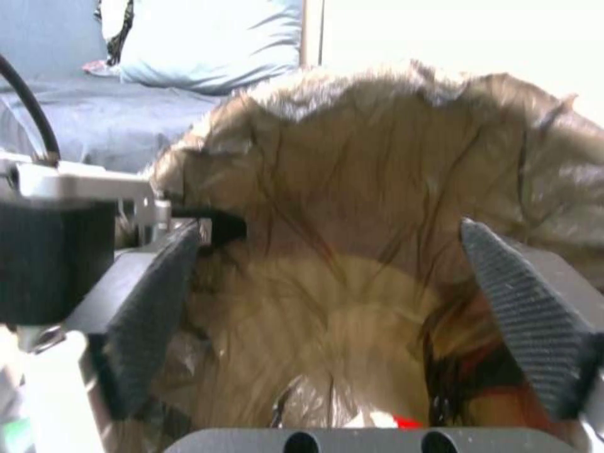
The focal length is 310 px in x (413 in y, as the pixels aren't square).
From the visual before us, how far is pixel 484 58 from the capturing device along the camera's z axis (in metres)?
0.769

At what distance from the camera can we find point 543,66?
2.327ft

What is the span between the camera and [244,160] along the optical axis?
0.156 m

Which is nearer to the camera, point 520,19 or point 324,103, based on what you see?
point 324,103

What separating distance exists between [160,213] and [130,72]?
44.70 inches

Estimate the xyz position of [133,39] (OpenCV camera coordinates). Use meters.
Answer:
(-0.585, -0.485, 1.050)

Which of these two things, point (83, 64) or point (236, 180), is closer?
point (236, 180)

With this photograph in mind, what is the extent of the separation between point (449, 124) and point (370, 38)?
0.909 metres

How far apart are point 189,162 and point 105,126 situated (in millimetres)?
451

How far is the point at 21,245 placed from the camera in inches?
3.83

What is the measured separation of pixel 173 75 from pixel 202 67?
0.339 feet

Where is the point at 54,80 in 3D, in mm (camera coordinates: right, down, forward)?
(-753, -333, 920)

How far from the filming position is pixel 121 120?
530 millimetres

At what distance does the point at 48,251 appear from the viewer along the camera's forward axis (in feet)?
0.329

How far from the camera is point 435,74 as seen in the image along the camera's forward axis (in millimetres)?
127

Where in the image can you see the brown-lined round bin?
(377,189)

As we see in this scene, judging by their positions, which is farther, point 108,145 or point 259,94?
point 108,145

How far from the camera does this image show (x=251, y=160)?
0.158m
